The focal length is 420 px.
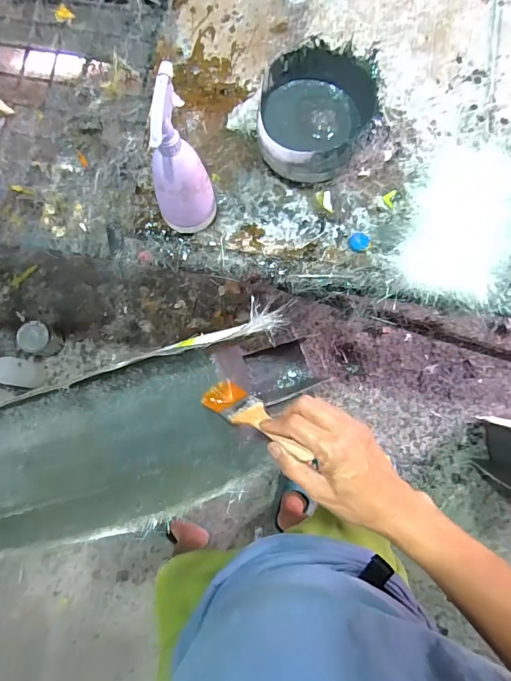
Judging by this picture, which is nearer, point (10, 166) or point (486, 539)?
point (10, 166)

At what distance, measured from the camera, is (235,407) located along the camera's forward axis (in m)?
0.455

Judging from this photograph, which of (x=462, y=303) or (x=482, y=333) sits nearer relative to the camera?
(x=462, y=303)

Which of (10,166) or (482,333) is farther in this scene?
(482,333)

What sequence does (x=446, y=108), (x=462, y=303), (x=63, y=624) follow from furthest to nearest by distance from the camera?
(x=63, y=624) > (x=446, y=108) > (x=462, y=303)

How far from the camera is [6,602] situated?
1258 millimetres

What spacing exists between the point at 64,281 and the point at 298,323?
802 mm

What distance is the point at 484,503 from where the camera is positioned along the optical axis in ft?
4.168

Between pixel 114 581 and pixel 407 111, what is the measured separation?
4.684ft

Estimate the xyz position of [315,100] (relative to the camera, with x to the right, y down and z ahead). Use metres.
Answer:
(0.094, -0.375, 0.651)

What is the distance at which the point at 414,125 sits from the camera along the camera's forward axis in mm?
680

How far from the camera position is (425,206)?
0.646 metres

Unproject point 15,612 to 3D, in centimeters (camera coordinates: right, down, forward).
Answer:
(-72.4, 82.2, 125.9)

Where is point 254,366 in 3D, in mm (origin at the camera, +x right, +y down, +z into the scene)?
(-3, 73, 1156)

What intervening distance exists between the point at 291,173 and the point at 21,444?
1.709 ft

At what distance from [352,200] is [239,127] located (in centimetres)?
22.5

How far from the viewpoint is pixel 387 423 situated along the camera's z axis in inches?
51.38

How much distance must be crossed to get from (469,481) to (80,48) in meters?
1.455

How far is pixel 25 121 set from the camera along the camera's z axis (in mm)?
709

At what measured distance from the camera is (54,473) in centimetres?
50.4

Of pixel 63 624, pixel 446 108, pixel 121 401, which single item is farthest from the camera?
pixel 63 624

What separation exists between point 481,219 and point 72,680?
5.254 feet

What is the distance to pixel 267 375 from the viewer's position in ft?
3.786
